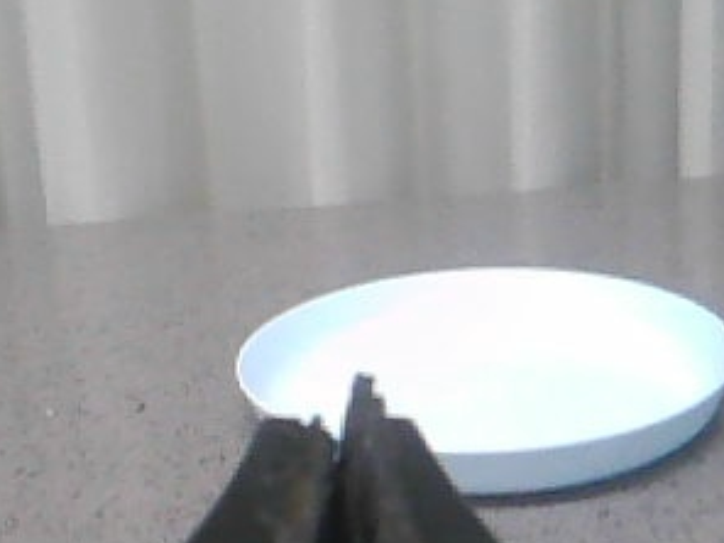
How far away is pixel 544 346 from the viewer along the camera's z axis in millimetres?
499

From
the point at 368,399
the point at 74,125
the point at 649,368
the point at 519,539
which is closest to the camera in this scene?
the point at 368,399

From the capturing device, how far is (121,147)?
76.4cm

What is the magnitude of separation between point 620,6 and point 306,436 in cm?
69.3

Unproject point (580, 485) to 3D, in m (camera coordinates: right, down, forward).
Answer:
(0.069, 0.068, 0.385)

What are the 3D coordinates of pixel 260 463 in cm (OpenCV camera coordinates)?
(-0.9, 1.7, 11.0)

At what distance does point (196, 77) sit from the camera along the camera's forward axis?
0.769 meters

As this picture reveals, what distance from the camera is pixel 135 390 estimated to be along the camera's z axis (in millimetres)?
489

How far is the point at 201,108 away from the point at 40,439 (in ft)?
1.209

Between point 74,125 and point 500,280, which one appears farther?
point 74,125

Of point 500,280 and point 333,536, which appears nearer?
point 333,536

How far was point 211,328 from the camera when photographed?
55.7 cm

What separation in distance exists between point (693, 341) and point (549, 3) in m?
0.342

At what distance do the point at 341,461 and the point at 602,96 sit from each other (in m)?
0.686

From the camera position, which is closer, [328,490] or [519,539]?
[328,490]

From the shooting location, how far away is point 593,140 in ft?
2.568

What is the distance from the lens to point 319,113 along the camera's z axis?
0.757 m

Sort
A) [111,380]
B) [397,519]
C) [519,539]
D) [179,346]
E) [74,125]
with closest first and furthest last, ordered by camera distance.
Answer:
[397,519] → [519,539] → [111,380] → [179,346] → [74,125]

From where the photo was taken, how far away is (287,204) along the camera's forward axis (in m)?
0.782

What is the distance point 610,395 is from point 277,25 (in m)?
0.389

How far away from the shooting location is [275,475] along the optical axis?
10.7cm

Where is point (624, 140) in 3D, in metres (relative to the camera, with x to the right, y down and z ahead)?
(0.172, -0.086, 0.785)

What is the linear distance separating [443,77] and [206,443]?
0.399 m
